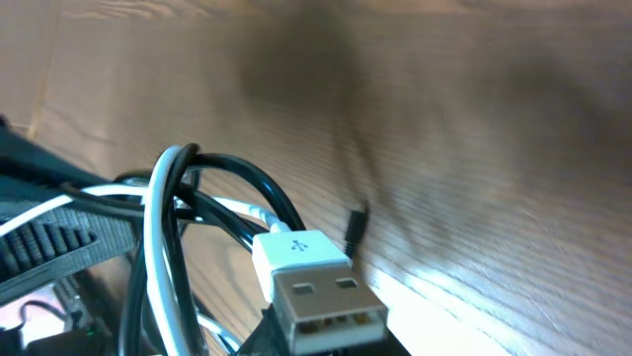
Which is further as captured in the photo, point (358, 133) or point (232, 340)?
point (232, 340)

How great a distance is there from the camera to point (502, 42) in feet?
0.567

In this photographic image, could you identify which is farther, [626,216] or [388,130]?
[388,130]

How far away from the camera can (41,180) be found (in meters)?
0.134

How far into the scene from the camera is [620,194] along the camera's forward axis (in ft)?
0.461

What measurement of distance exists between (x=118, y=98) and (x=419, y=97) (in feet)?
1.455

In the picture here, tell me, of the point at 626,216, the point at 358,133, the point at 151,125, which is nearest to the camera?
the point at 626,216

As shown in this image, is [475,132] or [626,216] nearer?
[626,216]

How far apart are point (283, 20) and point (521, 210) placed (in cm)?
22.9

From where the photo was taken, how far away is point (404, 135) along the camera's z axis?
202mm

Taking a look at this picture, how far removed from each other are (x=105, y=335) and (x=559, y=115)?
47.5cm

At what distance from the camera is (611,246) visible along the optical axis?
14.1 centimetres

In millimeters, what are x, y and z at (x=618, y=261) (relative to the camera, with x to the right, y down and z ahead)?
(134, 37, 139)

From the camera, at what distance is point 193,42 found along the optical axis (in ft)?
1.167

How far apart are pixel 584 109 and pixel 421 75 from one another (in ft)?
0.275

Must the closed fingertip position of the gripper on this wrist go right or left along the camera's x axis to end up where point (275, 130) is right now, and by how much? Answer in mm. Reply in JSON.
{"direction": "left", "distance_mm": 32}

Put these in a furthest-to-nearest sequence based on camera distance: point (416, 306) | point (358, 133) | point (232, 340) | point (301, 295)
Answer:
point (232, 340) → point (358, 133) → point (416, 306) → point (301, 295)

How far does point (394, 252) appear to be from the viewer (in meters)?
0.199

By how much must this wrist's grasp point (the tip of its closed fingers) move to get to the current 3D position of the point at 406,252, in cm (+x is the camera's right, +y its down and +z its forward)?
(5.7, 1.2, 10.0)

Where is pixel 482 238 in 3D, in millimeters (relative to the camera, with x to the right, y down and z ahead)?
(91, 34, 171)

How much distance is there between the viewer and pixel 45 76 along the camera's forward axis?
69.5 centimetres

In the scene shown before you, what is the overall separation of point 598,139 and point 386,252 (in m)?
0.121

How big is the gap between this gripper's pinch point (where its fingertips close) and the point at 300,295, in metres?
0.025

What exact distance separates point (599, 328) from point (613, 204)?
56 mm

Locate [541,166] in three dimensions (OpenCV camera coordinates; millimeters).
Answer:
(114, -5, 158)

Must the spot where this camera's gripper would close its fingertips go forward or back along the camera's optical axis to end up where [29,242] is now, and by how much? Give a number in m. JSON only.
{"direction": "forward", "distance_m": 0.031}

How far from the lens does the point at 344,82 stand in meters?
0.231
